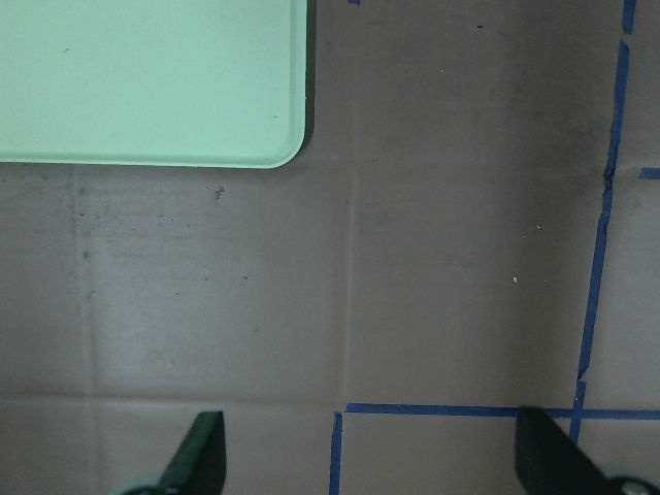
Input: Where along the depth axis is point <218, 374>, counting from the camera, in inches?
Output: 18.2 in
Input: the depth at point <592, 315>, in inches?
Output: 17.9 in
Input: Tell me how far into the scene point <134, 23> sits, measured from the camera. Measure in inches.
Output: 15.9 in
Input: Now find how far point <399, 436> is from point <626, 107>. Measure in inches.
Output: 14.6 in
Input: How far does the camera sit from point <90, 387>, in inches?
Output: 18.3 in
